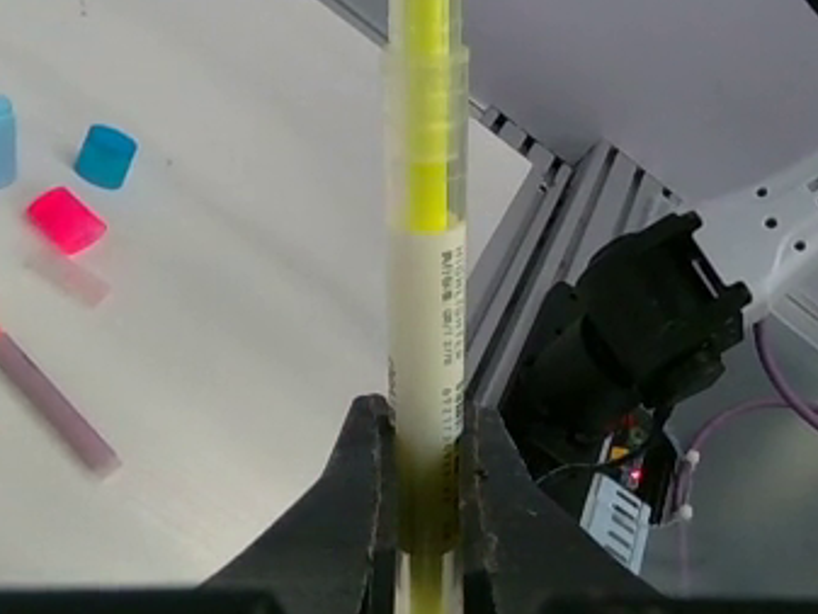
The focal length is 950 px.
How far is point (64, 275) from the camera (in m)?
0.467
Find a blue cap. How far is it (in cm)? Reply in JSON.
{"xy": [105, 154], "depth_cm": 49.6}
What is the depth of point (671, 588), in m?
0.078
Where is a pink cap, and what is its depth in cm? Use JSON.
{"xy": [57, 214], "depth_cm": 47.1}
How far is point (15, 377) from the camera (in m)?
0.420
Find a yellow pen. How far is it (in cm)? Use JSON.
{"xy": [425, 57], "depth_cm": 10.0}
